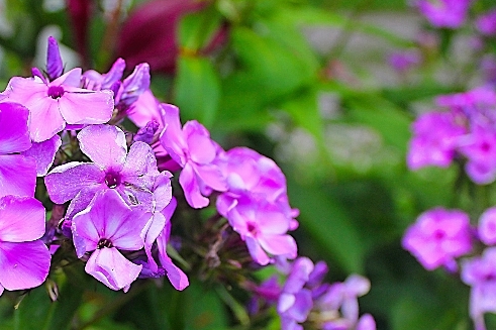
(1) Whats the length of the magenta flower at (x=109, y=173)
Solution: around 2.7 cm
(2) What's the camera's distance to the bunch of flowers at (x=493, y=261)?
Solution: That's 36.7 cm.
